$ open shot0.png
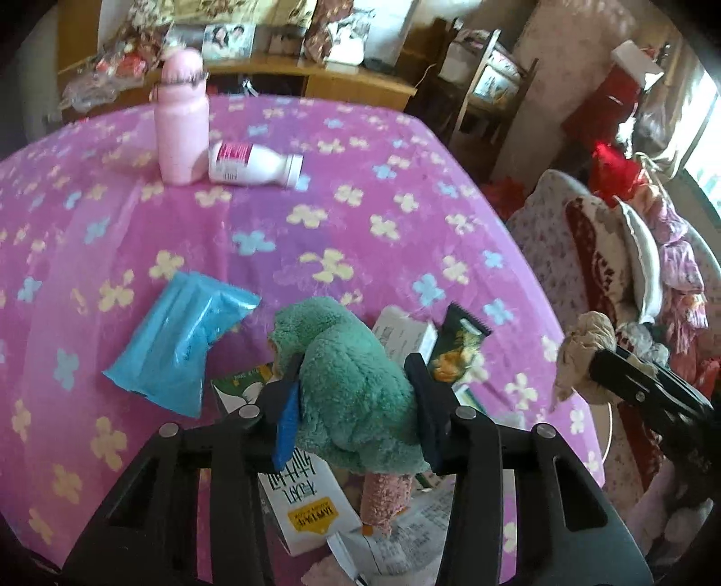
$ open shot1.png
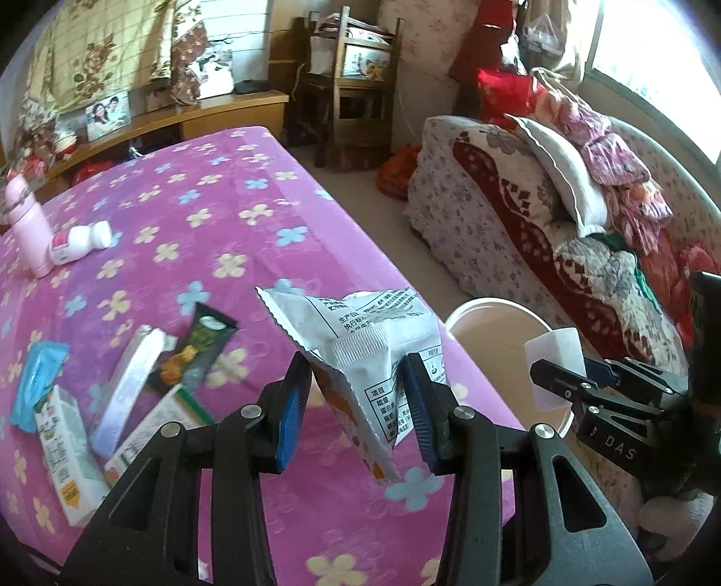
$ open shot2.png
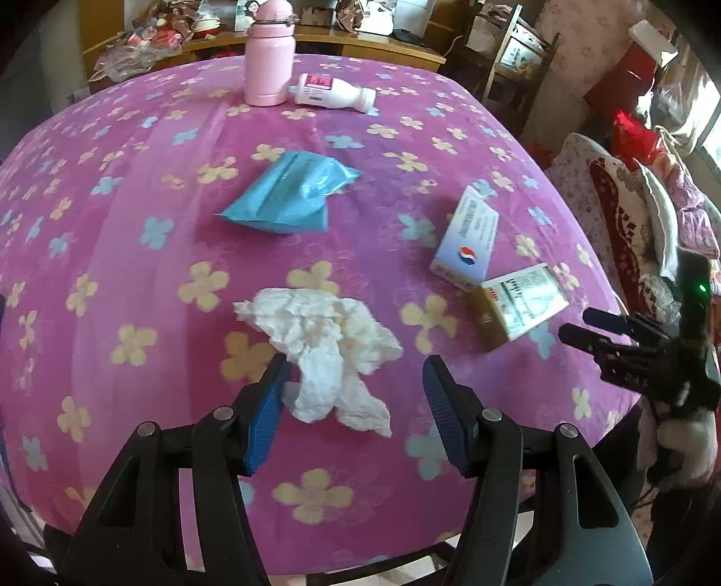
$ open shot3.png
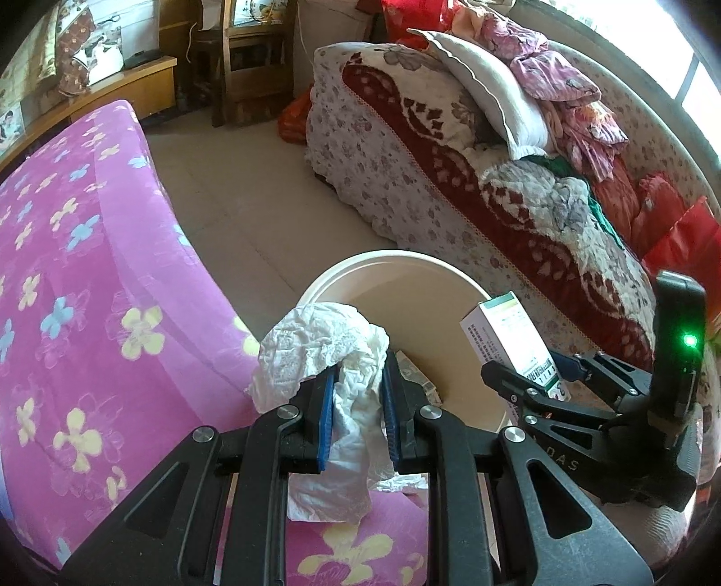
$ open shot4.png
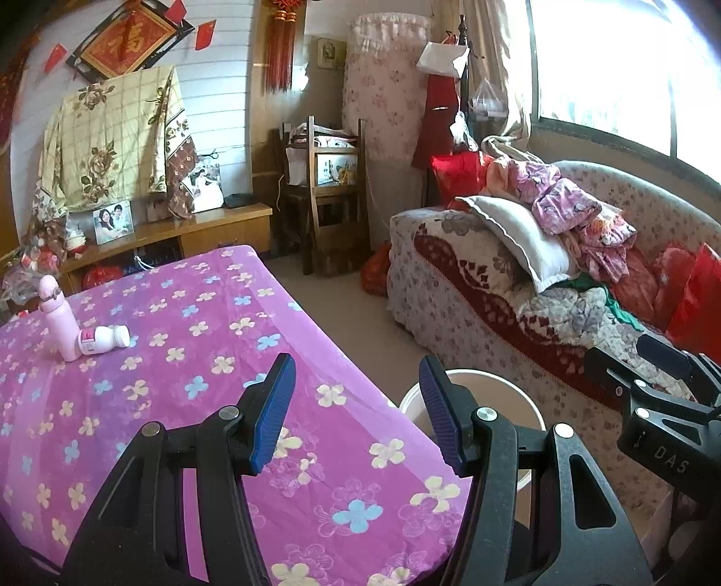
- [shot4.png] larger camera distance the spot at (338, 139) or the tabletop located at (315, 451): The spot at (338, 139)
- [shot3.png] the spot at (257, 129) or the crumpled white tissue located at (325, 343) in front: The crumpled white tissue located at (325, 343)
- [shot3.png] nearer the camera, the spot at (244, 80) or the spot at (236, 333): The spot at (236, 333)
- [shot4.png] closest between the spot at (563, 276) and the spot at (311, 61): The spot at (563, 276)
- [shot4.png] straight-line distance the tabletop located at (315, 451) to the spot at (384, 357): 80.6 centimetres
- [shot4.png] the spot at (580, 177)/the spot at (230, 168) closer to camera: The spot at (580, 177)
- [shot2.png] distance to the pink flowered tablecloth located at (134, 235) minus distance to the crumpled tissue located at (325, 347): 3.9 centimetres
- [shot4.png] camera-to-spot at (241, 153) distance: 149.6 centimetres
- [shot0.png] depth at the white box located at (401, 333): 21.5 centimetres
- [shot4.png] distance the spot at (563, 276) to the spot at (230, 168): 181.3 centimetres
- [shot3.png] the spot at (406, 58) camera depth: 45.1 centimetres
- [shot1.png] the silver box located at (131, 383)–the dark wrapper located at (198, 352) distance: 6.5 centimetres
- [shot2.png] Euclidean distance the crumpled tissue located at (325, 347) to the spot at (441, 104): 53.8 centimetres
